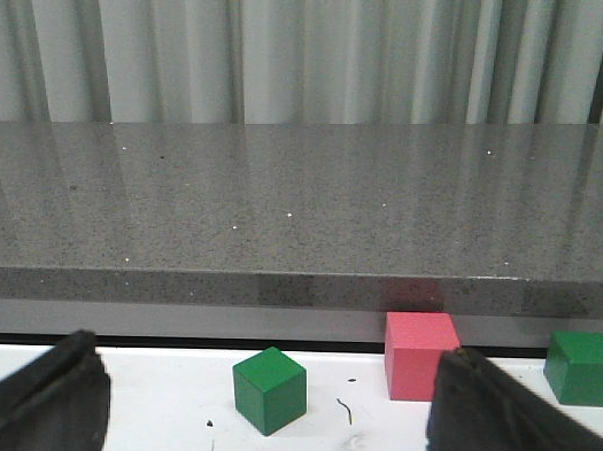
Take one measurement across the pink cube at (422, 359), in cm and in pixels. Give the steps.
Real size ≈ 8.2 cm
Edges: (422, 312), (422, 399)
Size in the image = 399 - 312 = 87 px
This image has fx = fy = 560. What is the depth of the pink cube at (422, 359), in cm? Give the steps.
Depth = focal length · real size / size in the image = 560 · 8.2 / 87 = 52.8 cm
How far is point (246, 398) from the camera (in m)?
0.50
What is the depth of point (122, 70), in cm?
113.0
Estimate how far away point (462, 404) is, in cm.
9.8
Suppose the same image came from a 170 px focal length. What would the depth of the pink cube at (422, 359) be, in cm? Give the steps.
Depth = focal length · real size / size in the image = 170 · 8.2 / 87 = 16.0 cm
